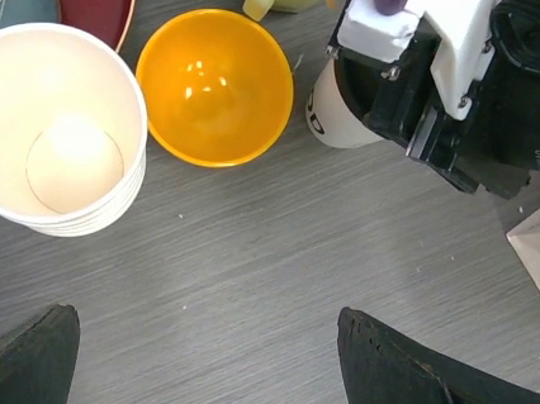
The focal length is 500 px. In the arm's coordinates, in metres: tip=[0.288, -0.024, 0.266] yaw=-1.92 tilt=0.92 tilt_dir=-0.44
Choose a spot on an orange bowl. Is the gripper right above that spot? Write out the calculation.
Orange bowl: pixel (214, 80)
Where the gripper would land: (171, 290)
Error right in the picture ~ 0.033 m
Error up in the picture ~ 0.162 m
Picture right, in the arm's axes = (cos(yaw), sin(yaw)) = (cos(-1.92), sin(-1.92)) = (-0.342, -0.940)
Picture up, in the arm's axes = (-sin(yaw), cos(yaw)) = (0.940, -0.342)
Move = error right * picture right + error up * picture up = 0.033 * (-0.342, -0.940) + 0.162 * (0.940, -0.342) = (0.141, -0.086) m
New position = tip + move = (0.288, -0.024) + (0.141, -0.086) = (0.429, -0.110) m
Length of the move = sqrt(0.141**2 + (-0.086)**2) = 0.165 m
Lined up (within 0.02 m)? 0.165 >= 0.02, so no
